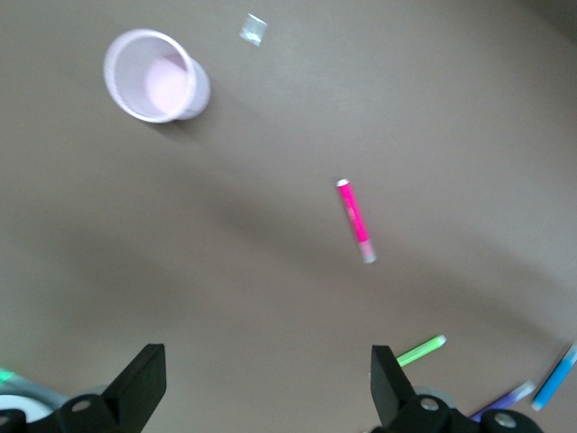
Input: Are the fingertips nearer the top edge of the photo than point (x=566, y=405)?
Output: Yes.
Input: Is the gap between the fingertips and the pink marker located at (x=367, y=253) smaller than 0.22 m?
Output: No.
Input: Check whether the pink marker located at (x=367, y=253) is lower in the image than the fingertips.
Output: No.
